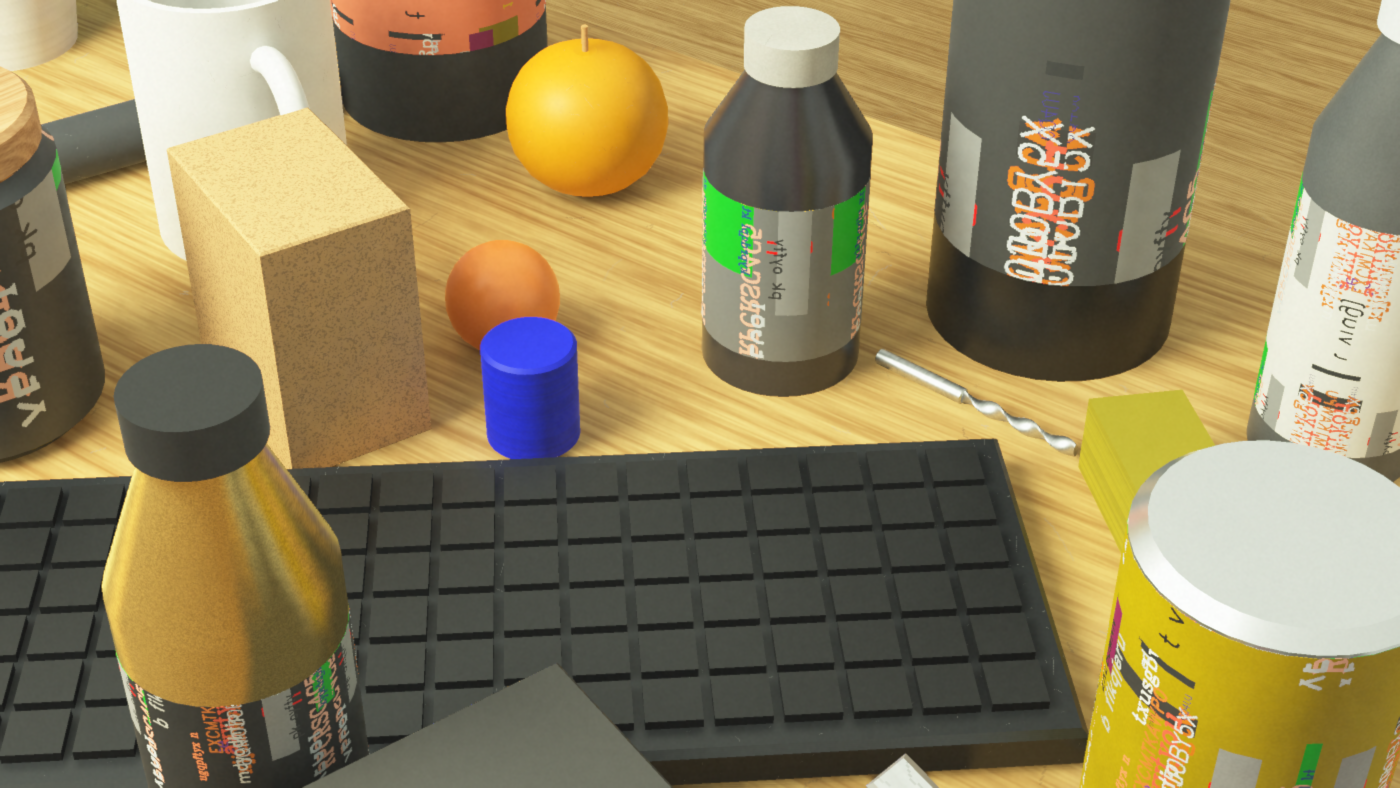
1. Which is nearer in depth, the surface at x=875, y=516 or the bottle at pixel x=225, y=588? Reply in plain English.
The bottle at pixel x=225, y=588 is closer to the camera.
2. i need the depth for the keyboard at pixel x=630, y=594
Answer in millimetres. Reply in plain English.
Its depth is about 584 mm.
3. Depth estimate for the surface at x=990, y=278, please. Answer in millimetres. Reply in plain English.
That's 676 mm.
